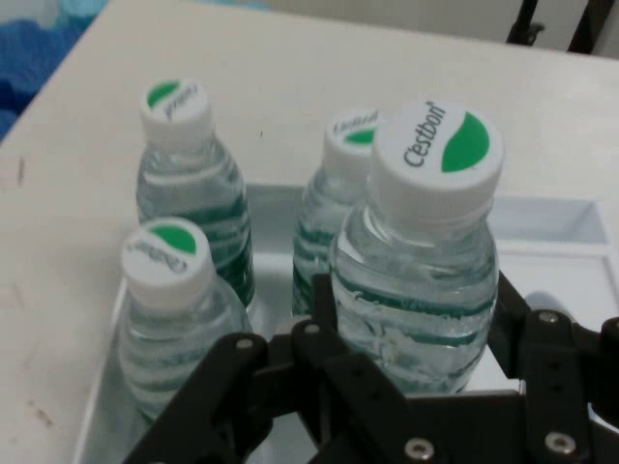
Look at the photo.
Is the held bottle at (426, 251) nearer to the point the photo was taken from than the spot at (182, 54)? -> Yes
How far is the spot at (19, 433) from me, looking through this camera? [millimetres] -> The spot at (19, 433) sits about 361mm away.
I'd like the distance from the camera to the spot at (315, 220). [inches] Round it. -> Close to 12in.
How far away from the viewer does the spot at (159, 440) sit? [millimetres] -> Estimated at 105mm.
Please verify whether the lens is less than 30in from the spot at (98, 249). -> Yes
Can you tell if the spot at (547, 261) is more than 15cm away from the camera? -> Yes
